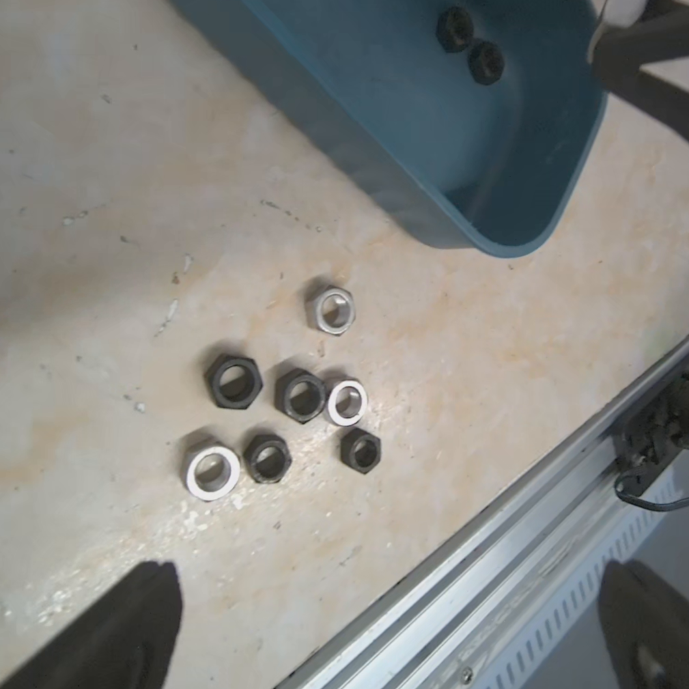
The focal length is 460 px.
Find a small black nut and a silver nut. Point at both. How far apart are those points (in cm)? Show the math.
Small black nut: pixel (299, 399), depth: about 24.1 cm
Silver nut: pixel (330, 308), depth: about 25.2 cm
Gap across the image: about 4.7 cm
Depth gap = 25.2 - 24.1 = 1.1 cm
Total distance = sqrt(gap across the image^2 + depth gap^2) = sqrt(4.7^2 + 1.1^2) = 4.8 cm
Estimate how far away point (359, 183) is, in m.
0.25
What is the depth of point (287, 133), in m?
0.24
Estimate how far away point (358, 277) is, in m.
0.26
